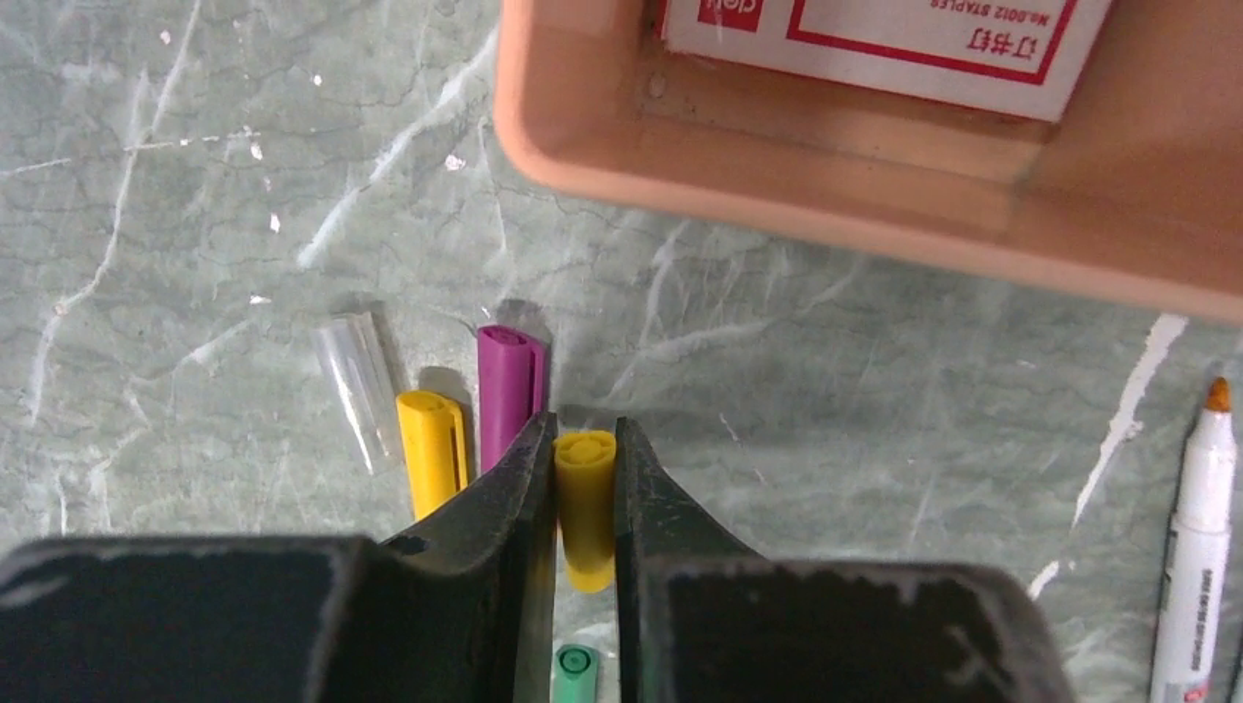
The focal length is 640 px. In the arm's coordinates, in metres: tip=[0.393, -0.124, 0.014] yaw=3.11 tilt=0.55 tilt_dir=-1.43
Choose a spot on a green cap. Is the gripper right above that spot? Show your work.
Green cap: pixel (576, 662)
Where the gripper would land: (594, 429)
Gap right in the image ~ -0.007 m
Gap up in the image ~ -0.078 m
Image right, in the arm's axes = (cos(yaw), sin(yaw)) = (cos(3.11), sin(3.11)) = (-1.000, 0.032)
Image up, in the arm's axes = (-sin(yaw), cos(yaw)) = (-0.032, -1.000)
Move = gap right * image right + gap up * image up = -0.007 * (-1.000, 0.032) + (-0.078) * (-0.032, -1.000) = (0.009, 0.078) m
Goal = tip + move = (0.393, -0.124) + (0.009, 0.078) = (0.402, -0.046) m
Distance to move = sqrt(0.009**2 + 0.078**2) = 0.079 m
Lined up (within 0.02 m)? 0.079 >= 0.02, so no
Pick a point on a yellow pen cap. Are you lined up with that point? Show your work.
Yellow pen cap: pixel (584, 450)
Where the gripper would land: (594, 429)
Gap right in the image ~ 0.002 m
Gap up in the image ~ 0.009 m, ignoring height (the point only appears below the landing spot because of the viewpoint)
Image right, in the arm's axes = (cos(yaw), sin(yaw)) = (cos(3.11), sin(3.11)) = (-1.000, 0.032)
Image up, in the arm's axes = (-sin(yaw), cos(yaw)) = (-0.032, -1.000)
Move = gap right * image right + gap up * image up = 0.002 * (-1.000, 0.032) + 0.009 * (-0.032, -1.000) = (-0.002, -0.009) m
Goal = tip + move = (0.393, -0.124) + (-0.002, -0.009) = (0.391, -0.133) m
Distance to move = sqrt((-0.002)**2 + (-0.009)**2) = 0.009 m
Lined up (within 0.02 m)? 0.009 < 0.02, so yes
